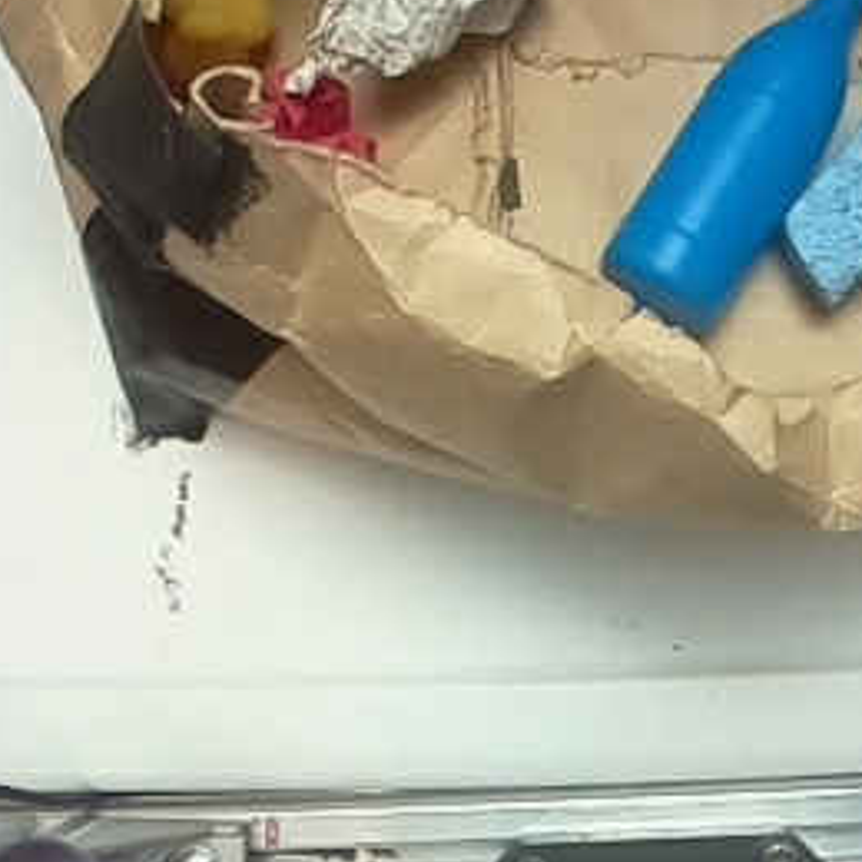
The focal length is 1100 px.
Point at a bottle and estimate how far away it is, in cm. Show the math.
Pixel: (740, 164)
Endpoints: (707, 87), (820, 158)
Size in pixels = √((820 − 707)² + (158 − 87)²) = 133 px
Actual size ≈ 3.3 cm
Distance = focal length × actual size ÷ size in pixels = 1100 × 3.3 ÷ 133 = 27.3 cm
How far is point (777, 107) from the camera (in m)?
0.265
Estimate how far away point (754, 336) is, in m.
0.280
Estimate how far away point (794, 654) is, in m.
0.278
